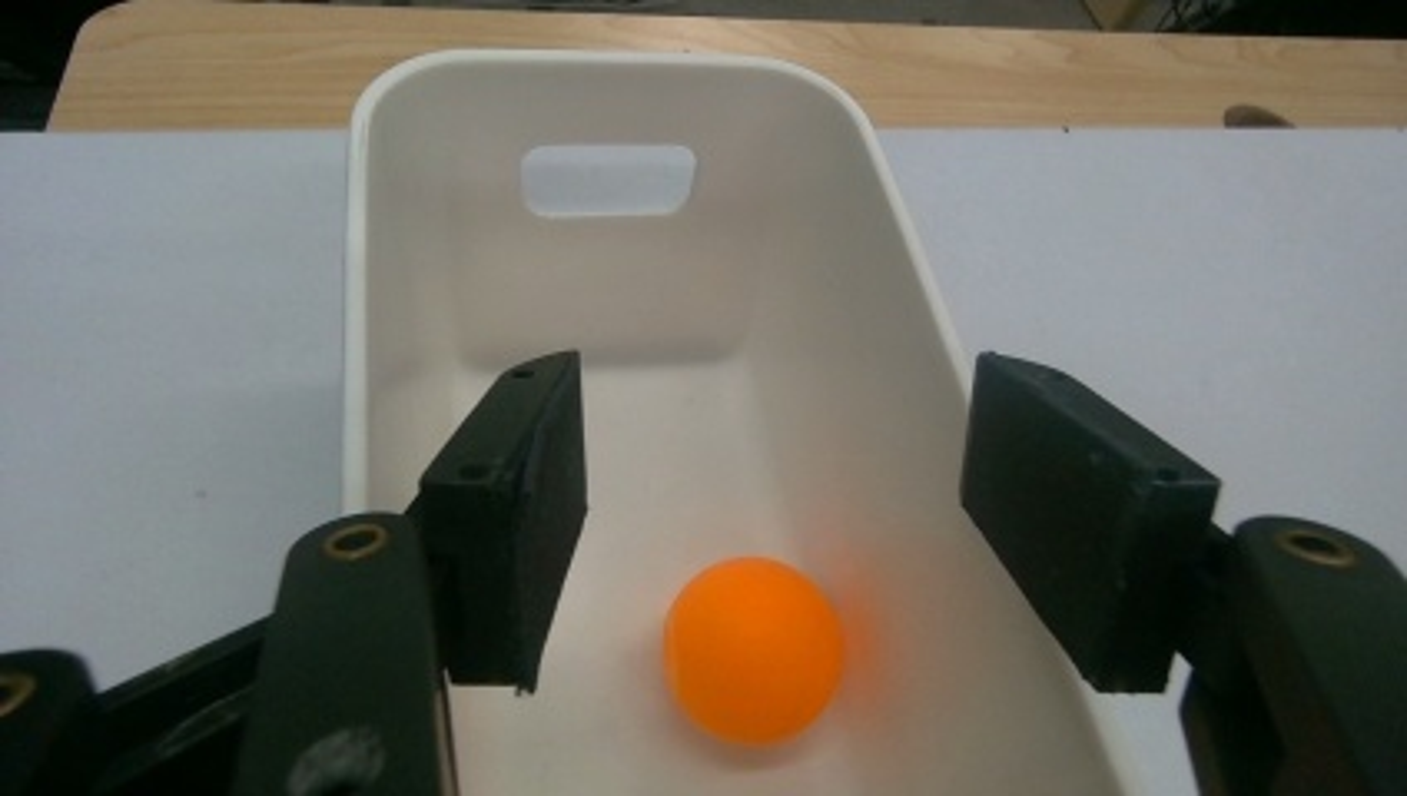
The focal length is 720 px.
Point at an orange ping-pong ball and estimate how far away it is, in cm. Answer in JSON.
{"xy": [754, 645], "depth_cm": 16.2}
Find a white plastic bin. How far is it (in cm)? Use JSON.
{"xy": [744, 306], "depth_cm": 20.8}
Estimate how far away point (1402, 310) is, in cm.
29.6
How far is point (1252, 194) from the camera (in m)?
0.32
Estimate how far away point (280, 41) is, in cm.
30.1
